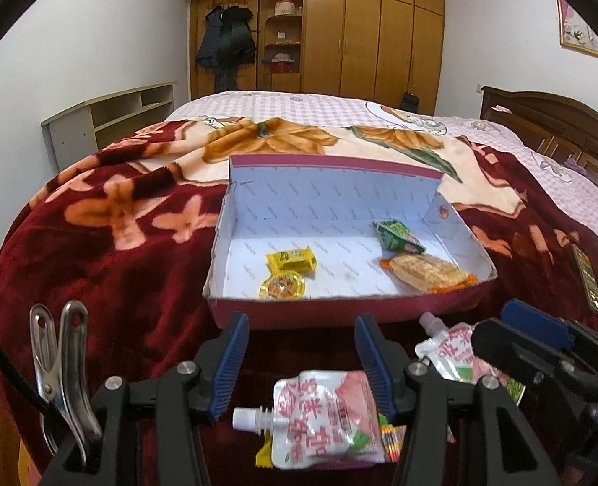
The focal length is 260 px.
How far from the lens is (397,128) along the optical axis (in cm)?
75.6

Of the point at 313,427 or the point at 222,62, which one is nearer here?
the point at 313,427

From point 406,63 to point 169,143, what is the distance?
114.17 inches

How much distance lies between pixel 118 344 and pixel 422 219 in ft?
1.327

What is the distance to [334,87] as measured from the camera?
240.1 cm

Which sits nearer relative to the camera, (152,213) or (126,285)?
(126,285)

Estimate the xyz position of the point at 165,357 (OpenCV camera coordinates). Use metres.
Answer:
(-0.108, 0.092, 0.173)

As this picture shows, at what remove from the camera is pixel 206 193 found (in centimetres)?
36.2

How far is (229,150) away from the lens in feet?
1.745

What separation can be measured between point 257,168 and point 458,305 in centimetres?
26.3

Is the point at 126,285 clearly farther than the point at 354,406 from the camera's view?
Yes

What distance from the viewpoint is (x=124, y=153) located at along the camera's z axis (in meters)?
0.354

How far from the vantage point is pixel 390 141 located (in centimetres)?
66.5

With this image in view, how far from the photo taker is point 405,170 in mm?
294

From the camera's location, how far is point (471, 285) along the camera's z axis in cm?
18.8

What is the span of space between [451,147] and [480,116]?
1.742m

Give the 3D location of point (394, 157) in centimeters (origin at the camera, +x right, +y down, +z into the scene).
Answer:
(22.7, -20.4, 55.9)
